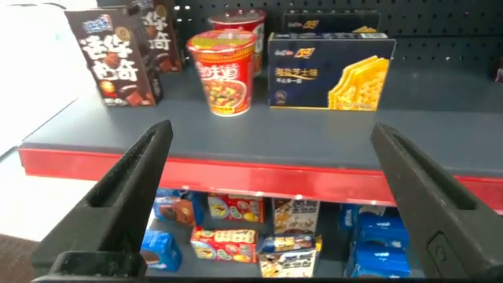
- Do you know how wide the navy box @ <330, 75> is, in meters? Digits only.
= 0.103
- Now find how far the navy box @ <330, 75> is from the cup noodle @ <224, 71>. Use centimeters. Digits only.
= 14.4
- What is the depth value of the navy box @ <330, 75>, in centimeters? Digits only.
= 34.9
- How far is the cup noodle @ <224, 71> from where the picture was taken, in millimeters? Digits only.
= 331
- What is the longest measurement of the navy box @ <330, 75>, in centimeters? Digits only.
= 15.8
